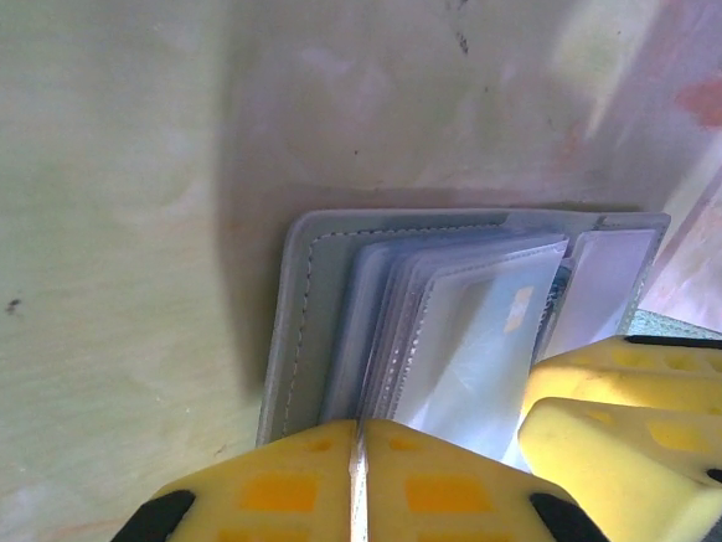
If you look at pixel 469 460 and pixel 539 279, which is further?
pixel 539 279

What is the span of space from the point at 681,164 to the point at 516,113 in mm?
115

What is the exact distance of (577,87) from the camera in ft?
0.373

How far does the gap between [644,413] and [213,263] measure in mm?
98

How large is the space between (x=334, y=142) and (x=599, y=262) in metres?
0.107

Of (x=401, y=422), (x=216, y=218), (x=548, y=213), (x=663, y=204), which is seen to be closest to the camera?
(x=216, y=218)

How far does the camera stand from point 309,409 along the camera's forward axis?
86mm

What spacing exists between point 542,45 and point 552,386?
0.087 metres

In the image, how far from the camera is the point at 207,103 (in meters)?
0.061

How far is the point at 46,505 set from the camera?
0.068m

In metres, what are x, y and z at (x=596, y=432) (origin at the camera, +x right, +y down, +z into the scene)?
(0.050, 0.034, 0.105)

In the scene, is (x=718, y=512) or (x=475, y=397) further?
(x=475, y=397)

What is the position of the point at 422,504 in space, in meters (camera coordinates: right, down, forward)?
(0.008, 0.030, 0.064)

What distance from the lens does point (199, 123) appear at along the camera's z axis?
61 mm

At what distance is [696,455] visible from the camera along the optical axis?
0.317ft

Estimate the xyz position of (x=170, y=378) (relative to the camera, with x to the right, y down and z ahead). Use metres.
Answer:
(-0.029, 0.016, 0.073)

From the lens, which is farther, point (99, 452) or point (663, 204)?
point (663, 204)

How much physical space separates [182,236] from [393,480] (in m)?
0.045

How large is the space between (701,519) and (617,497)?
0.014 metres

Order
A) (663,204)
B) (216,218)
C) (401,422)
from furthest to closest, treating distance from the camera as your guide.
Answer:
(663,204), (401,422), (216,218)

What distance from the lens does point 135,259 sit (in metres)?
0.063

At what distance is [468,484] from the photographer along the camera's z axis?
0.224ft

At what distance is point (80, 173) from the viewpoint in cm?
5.4
